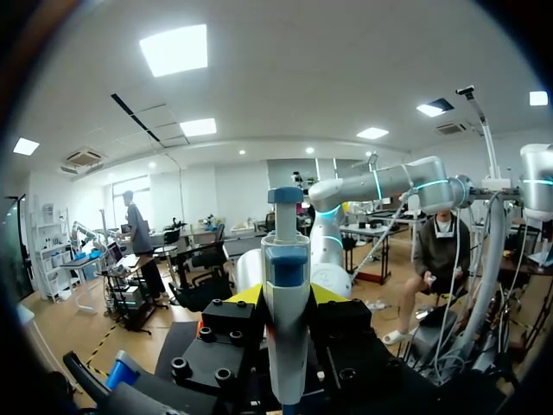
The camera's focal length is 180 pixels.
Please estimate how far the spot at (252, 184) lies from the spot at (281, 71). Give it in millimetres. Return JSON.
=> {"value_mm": 3815}
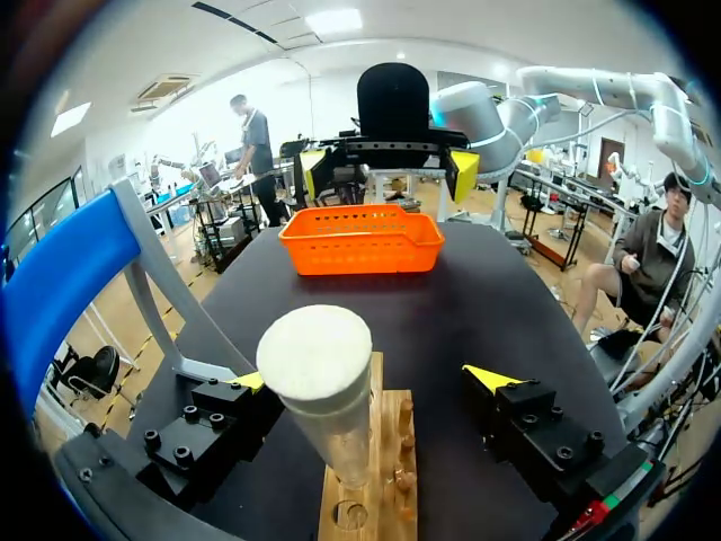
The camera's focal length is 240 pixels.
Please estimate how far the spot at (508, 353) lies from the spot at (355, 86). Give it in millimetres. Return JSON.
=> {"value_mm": 5171}
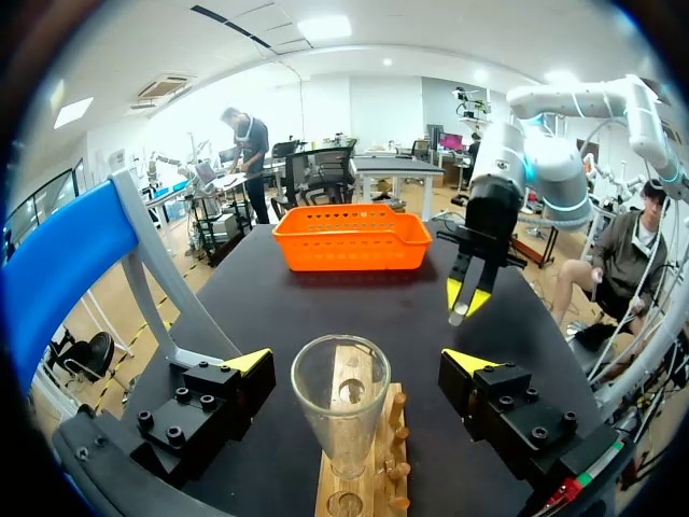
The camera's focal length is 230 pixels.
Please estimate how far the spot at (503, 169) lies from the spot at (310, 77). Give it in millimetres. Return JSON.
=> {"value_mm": 5220}
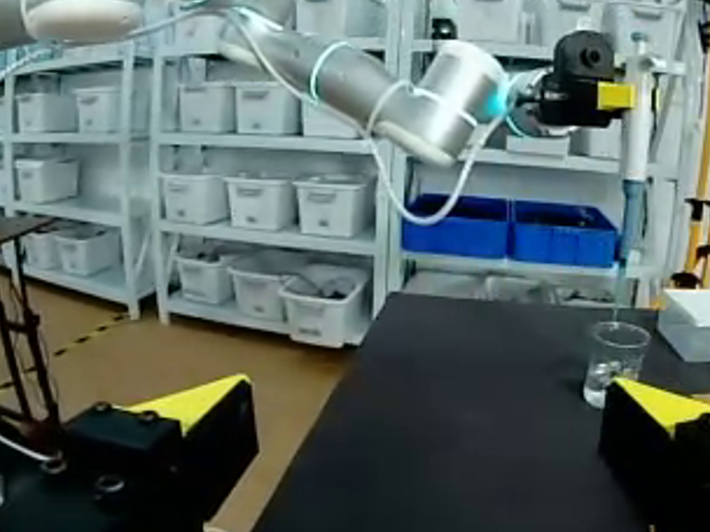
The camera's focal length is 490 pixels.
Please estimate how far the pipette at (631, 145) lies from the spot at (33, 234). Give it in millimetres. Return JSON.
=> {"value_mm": 3295}
